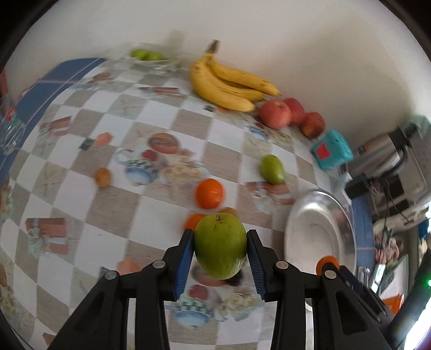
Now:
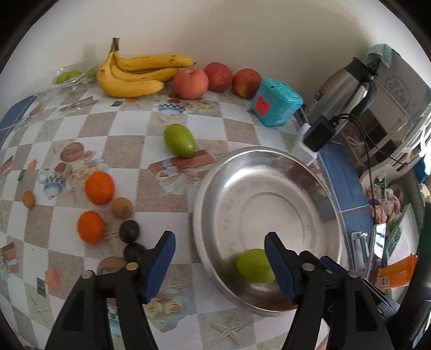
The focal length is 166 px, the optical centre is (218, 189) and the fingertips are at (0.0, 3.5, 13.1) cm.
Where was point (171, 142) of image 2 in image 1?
[267, 169]
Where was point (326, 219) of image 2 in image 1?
[348, 253]
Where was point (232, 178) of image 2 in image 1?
[302, 209]
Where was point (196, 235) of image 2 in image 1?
[286, 249]
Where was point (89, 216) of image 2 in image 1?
[206, 220]
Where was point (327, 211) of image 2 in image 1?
[349, 247]
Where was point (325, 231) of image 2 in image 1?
[345, 261]
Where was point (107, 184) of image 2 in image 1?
[219, 193]
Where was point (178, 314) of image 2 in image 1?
[252, 306]
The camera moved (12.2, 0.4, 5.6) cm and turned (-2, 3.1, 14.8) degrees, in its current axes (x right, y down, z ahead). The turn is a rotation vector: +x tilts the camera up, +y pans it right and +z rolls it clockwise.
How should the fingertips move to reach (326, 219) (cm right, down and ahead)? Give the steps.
Same point in image 1: (348, 253)
Lens distortion: too large to triangulate
Estimated depth ≈ 23.5 cm
Right of the camera ≈ 18.5 cm
Down from the camera ≈ 5.1 cm
From the fingertips = (right, down, depth) - fingertips = (18.5, 5.1, 23.5) - (0.0, 3.5, 13.1) = (18.5, 1.6, 10.4) cm
Between the fingers? no
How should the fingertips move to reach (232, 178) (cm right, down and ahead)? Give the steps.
Same point in image 1: (302, 209)
Lens distortion: too large to triangulate
Estimated depth ≈ 23.2 cm
Right of the camera = (x - centre x) · depth / focal length = (232 - 218) · 23.2 / 166 = 2.0 cm
Down from the camera = (y - centre y) · depth / focal length = (178 - 189) · 23.2 / 166 = -1.5 cm
From the fingertips = (right, down, depth) - fingertips = (2.0, -1.5, 23.2) - (0.0, 3.5, 13.1) = (2.0, -5.0, 10.1) cm
Between the fingers? no
